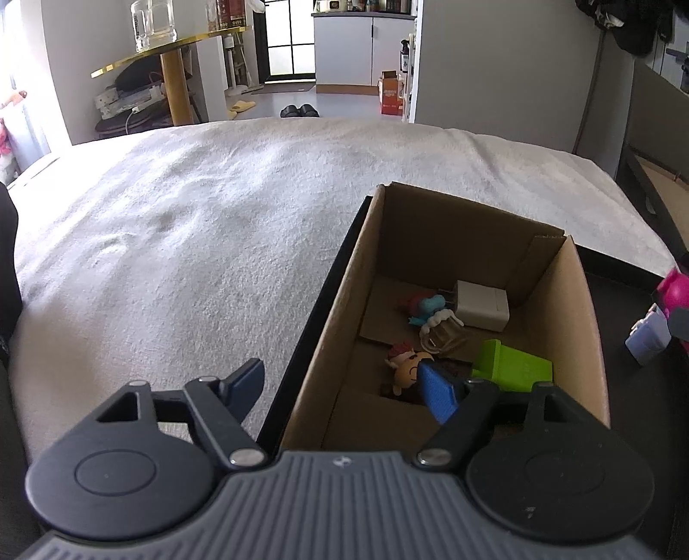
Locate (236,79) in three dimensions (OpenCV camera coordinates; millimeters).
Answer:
(-990, -1982, 2483)

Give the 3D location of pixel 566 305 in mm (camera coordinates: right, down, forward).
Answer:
(151, 12, 174)

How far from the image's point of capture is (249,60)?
94.98 inches

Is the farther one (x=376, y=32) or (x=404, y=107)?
(x=376, y=32)

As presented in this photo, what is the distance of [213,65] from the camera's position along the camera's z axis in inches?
51.41

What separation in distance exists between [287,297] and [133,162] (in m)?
0.546

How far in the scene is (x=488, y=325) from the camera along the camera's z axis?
0.228 m

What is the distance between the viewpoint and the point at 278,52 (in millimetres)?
2417

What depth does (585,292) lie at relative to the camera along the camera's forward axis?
154 mm

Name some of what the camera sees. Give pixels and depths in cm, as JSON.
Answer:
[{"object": "white charger", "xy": [480, 304], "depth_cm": 22.9}, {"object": "green block", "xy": [513, 371], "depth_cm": 16.8}, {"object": "open cardboard box", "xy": [573, 328], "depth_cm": 16.0}, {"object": "blue-and-red toy", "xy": [424, 304], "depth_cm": 22.4}, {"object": "white bed cover", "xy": [194, 259], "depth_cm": 30.8}]

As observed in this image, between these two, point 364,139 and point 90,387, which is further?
point 364,139

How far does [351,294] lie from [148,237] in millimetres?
314

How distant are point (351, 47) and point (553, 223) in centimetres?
241.1

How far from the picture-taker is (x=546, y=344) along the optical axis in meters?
0.191

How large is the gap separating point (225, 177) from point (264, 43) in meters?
2.907

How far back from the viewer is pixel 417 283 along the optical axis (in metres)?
0.264

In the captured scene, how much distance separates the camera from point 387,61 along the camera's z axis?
202.2 cm

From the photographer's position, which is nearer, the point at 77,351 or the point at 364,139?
the point at 77,351
